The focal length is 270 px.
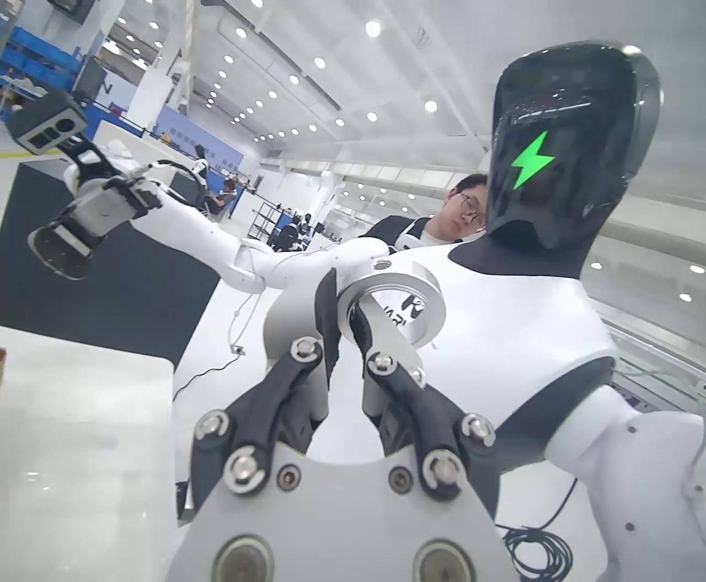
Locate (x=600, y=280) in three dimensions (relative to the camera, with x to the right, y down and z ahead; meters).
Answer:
(5.921, -0.328, 5.760)

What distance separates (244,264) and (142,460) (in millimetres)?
402

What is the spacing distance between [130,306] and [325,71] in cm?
686.0

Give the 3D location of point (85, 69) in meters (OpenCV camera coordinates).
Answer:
(-3.866, -3.361, 3.431)

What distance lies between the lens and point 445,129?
18.913ft

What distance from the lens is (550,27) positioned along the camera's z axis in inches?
113.30

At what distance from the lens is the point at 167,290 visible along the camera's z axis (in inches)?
43.82

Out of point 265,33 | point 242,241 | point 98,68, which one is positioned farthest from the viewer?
point 265,33

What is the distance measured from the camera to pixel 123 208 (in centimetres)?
29.5

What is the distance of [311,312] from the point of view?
0.305 feet

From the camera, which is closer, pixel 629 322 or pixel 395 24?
pixel 395 24

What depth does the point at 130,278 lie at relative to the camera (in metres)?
1.027

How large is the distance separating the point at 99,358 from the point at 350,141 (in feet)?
27.892

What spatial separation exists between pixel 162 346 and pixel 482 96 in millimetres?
5860

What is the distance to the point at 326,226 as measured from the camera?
26.008ft

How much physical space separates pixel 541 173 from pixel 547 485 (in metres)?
2.674

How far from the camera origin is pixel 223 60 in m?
6.478

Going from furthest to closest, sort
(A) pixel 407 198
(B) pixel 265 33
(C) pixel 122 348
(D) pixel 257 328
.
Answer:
(A) pixel 407 198, (B) pixel 265 33, (D) pixel 257 328, (C) pixel 122 348

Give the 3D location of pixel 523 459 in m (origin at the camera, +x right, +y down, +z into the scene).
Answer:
(0.176, 0.162, 0.247)

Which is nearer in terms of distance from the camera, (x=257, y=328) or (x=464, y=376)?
(x=464, y=376)

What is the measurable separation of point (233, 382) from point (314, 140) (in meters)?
8.344

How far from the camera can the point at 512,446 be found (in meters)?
0.235

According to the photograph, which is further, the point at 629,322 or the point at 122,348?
the point at 629,322
